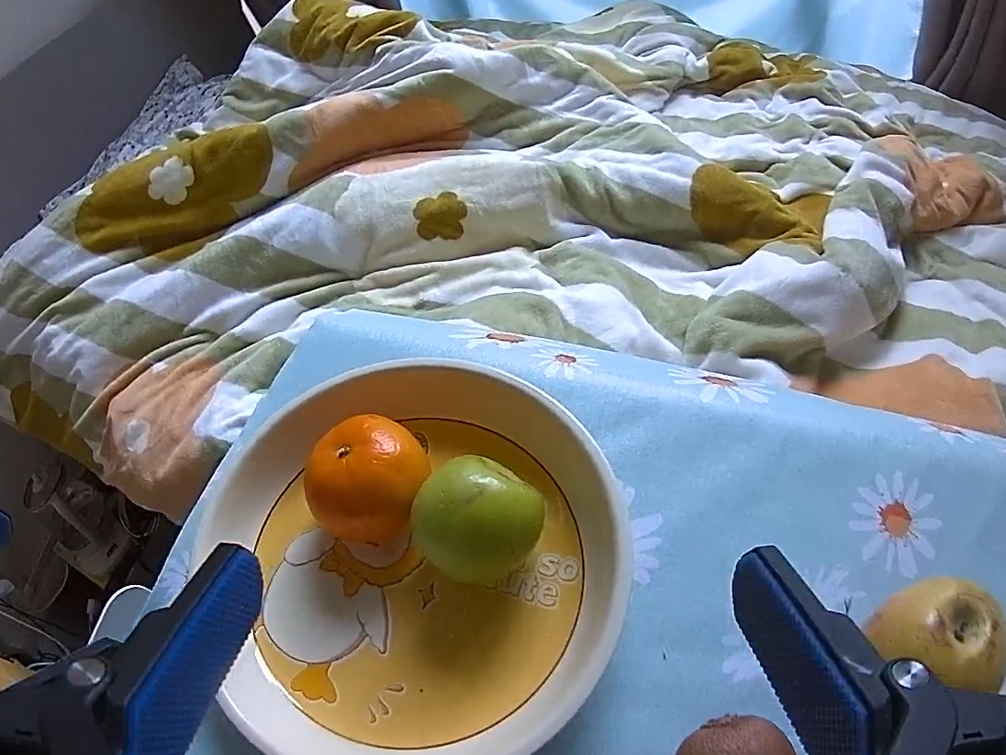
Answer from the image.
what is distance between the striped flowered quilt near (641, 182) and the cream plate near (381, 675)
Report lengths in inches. 22.8 in
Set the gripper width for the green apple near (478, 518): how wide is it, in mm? 49 mm
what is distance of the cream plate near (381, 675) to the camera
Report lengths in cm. 21.9 cm
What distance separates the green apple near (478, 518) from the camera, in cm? 20.7 cm
